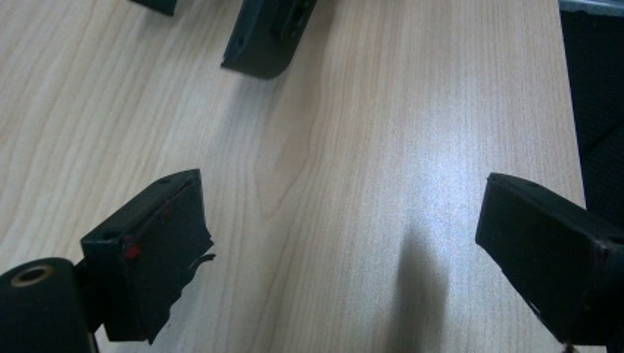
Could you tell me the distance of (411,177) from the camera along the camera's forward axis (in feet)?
0.439

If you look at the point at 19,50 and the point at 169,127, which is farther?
the point at 19,50

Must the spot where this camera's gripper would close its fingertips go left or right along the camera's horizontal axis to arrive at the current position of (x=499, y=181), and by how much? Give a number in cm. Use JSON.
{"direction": "right", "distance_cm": 4.2}

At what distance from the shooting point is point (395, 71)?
0.154 meters

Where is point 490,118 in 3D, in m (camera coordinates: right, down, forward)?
(0.080, -0.026, 0.142)

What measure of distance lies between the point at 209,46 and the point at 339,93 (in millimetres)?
74

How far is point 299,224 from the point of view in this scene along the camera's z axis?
0.129 meters

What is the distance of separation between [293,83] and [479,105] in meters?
0.087

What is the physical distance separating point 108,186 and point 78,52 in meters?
0.085

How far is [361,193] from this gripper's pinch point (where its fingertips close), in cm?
2.2

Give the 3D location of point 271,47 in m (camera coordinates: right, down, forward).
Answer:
(-0.014, -0.046, 0.112)

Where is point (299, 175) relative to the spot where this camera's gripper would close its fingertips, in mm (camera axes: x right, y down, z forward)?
(-15, -8, 23)

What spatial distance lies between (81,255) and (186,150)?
59 mm

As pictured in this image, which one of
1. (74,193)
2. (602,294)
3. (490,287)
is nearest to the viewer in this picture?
(602,294)

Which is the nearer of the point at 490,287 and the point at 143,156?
the point at 490,287

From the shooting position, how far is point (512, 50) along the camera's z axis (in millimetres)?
156

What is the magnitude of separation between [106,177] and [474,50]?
18.3 centimetres

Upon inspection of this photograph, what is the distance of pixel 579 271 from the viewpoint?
63 mm

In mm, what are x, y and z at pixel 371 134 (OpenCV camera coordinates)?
(26, -19, 142)

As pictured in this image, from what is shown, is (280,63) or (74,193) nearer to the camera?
(280,63)

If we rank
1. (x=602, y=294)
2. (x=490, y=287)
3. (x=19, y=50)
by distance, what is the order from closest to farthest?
1. (x=602, y=294)
2. (x=490, y=287)
3. (x=19, y=50)

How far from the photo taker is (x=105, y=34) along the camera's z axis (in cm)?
17.3

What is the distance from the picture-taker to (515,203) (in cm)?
8.1

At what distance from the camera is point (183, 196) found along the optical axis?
85mm

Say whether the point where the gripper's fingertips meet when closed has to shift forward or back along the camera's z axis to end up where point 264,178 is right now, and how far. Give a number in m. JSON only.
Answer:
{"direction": "forward", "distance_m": 0.024}

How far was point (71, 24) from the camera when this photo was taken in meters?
0.177

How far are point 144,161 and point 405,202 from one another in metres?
0.115
